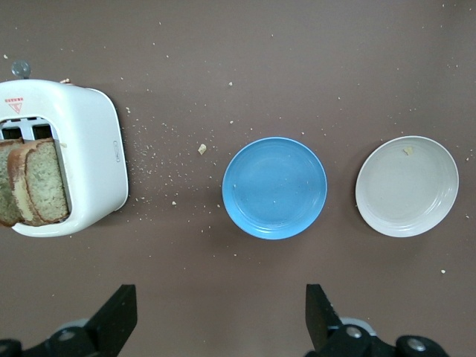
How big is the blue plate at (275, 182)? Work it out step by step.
Actual size ≈ 19.7 cm
Edges: (237, 225), (311, 151)
Size in pixels = √((311 − 237)² + (225 − 151)²) = 105 px
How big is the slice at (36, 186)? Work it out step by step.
Actual size ≈ 10.3 cm
Edges: (27, 143), (45, 224)
Size in pixels = √((45 − 27)² + (224 − 143)²) = 83 px
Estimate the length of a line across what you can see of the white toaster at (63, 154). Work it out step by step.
Actual size ≈ 21.1 cm
Edges: (53, 82), (74, 232)
Size in pixels = √((74 − 53)² + (232 − 82)²) = 151 px
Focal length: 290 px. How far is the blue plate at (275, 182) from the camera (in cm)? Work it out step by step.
Depth = focal length × actual size / size in pixels = 290 × 19.7 / 105 = 54.4 cm
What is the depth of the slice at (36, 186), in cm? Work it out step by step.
Depth = focal length × actual size / size in pixels = 290 × 10.3 / 83 = 36.0 cm
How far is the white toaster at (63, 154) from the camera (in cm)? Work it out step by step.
Depth = focal length × actual size / size in pixels = 290 × 21.1 / 151 = 40.5 cm
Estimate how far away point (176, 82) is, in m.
0.528
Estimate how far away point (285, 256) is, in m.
0.593
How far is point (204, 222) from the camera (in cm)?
57.9
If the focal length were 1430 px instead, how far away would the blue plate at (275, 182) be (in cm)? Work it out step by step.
Depth = focal length × actual size / size in pixels = 1430 × 19.7 / 105 = 268.3 cm
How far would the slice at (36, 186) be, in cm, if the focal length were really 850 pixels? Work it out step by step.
Depth = focal length × actual size / size in pixels = 850 × 10.3 / 83 = 105.5 cm
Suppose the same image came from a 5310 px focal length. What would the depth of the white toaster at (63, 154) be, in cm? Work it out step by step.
Depth = focal length × actual size / size in pixels = 5310 × 21.1 / 151 = 742.0 cm
